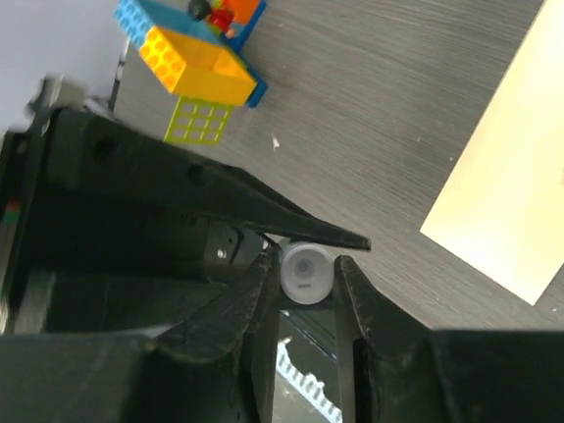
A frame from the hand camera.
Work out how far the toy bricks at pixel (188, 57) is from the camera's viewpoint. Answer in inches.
16.2 in

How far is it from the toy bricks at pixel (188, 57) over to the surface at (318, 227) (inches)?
12.0 in

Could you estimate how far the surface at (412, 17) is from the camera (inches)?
14.3 in

